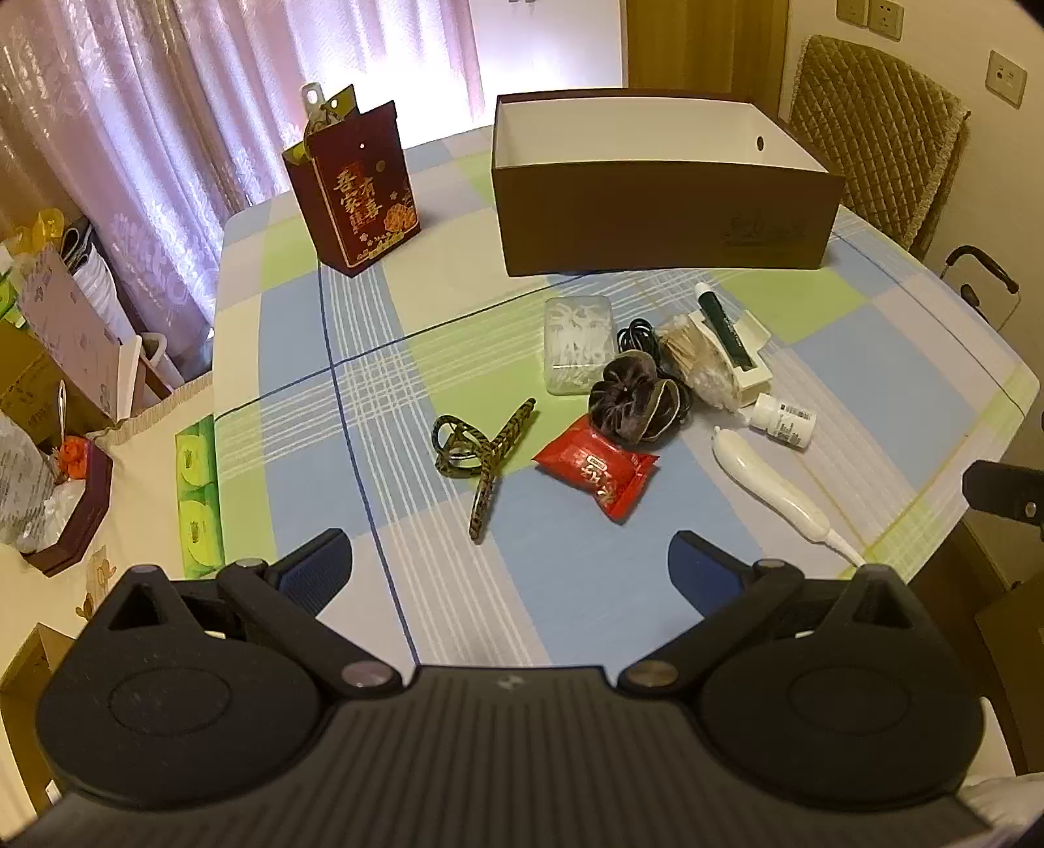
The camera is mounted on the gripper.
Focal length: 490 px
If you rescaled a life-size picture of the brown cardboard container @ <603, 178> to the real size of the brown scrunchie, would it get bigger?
no
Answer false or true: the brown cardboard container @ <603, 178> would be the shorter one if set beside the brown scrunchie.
false
